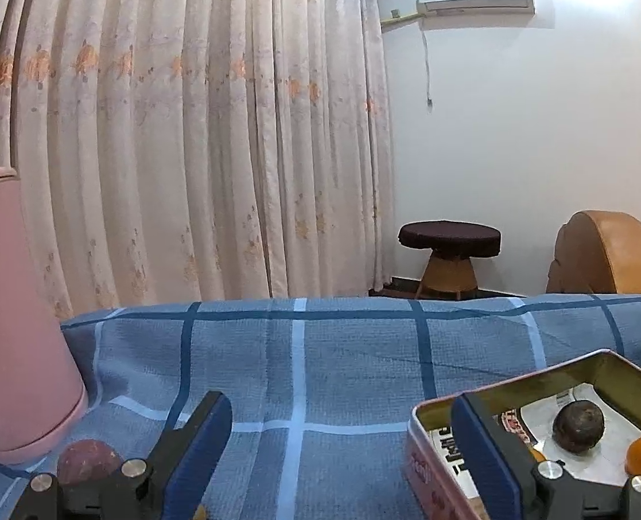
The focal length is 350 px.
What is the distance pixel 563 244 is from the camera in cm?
158.7

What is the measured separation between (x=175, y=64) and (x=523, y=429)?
132.2 cm

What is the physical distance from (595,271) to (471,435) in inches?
53.34

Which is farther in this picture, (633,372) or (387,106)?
(387,106)

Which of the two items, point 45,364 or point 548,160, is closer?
point 45,364

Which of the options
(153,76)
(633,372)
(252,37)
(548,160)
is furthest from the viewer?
(548,160)

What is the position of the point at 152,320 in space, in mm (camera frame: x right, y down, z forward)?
(-165, 55, 315)

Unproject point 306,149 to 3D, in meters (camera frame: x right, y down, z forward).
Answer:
(-0.074, -0.546, 1.691)

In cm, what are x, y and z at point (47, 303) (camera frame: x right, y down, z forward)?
(-24.6, 3.0, 24.6)

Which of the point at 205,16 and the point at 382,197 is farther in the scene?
the point at 382,197

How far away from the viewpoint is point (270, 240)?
1.535 meters

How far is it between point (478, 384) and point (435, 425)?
7.8 centimetres

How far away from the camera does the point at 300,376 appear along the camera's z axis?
0.909 ft

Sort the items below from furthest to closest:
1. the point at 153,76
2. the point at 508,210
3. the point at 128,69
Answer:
the point at 508,210
the point at 153,76
the point at 128,69

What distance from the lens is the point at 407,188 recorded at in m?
2.550

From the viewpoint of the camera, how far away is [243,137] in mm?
1280

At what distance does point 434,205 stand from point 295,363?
2411mm

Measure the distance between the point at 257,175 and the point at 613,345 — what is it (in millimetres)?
1421

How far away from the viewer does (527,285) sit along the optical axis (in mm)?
2230

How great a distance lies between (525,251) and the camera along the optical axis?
7.198 feet

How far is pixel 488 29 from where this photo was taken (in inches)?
74.62

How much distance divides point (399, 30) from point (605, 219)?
6.679 feet

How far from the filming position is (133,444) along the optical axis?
0.216 metres
